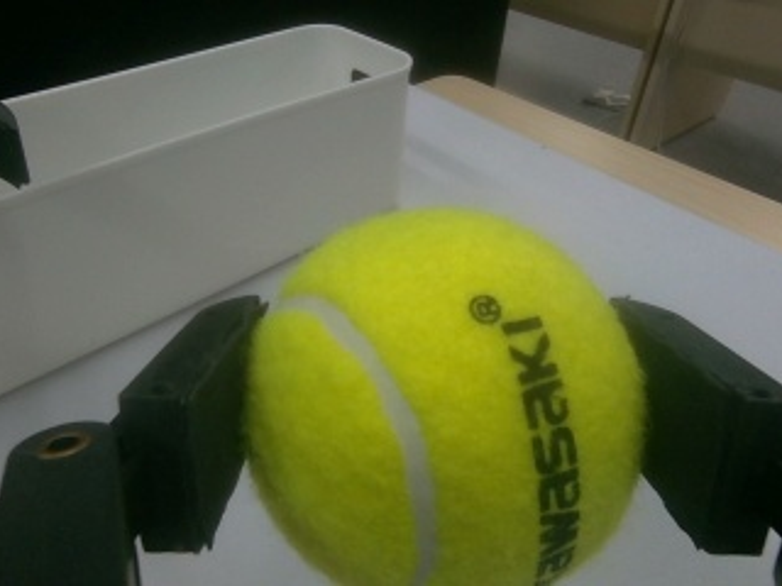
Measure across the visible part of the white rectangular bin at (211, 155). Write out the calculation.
Physical size ≈ 12.5 cm
Edge pixels: (85, 84), (189, 303)
Size in pixels = √((189 − 85)² + (303 − 84)²) = 242 px
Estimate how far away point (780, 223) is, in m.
0.383
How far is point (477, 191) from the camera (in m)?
0.375
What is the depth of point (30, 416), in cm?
23.7
